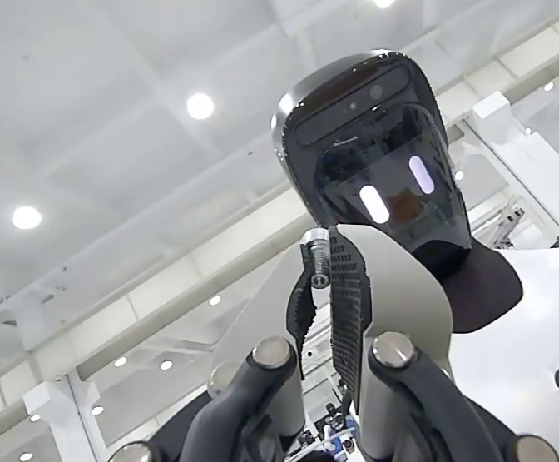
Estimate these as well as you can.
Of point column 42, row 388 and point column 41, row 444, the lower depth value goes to point column 42, row 388.
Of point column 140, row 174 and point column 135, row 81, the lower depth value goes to point column 135, row 81.
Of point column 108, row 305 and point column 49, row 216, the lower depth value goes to point column 49, row 216.
